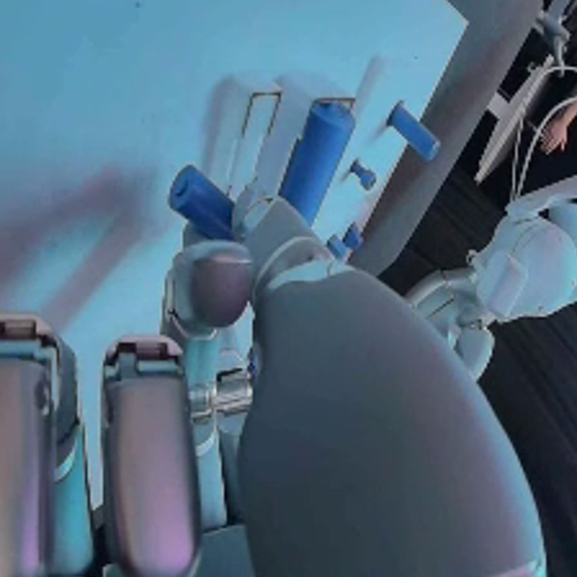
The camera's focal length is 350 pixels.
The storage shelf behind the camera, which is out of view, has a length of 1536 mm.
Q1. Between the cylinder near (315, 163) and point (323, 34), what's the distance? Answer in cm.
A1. 5.3

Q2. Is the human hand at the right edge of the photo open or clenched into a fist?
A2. Open

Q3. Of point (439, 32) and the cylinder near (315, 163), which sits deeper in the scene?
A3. point (439, 32)

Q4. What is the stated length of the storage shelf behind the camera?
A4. 1536 mm

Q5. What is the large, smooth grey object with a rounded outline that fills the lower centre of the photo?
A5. Part of a robotic hand

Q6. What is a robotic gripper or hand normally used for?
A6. It is normally used for grasping and manipulating objects.

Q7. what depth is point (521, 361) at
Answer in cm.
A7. 141.8

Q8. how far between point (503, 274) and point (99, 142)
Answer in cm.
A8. 34.9

